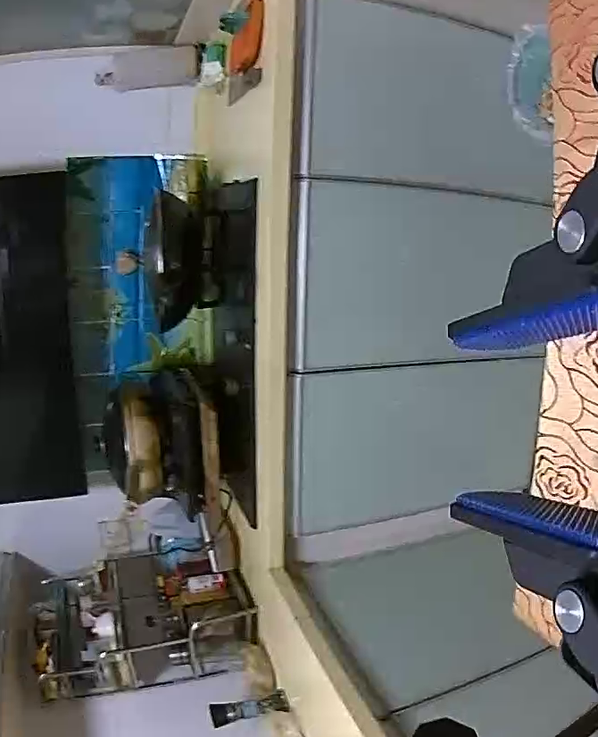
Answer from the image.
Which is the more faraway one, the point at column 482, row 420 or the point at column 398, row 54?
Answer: The point at column 482, row 420
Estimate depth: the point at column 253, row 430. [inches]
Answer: Approximately 44 in
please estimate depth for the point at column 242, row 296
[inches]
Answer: Approximately 45 in
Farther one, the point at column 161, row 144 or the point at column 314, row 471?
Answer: The point at column 161, row 144
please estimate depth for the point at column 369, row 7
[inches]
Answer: Approximately 35 in
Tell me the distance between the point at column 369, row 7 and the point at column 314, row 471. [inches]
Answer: Approximately 37 in
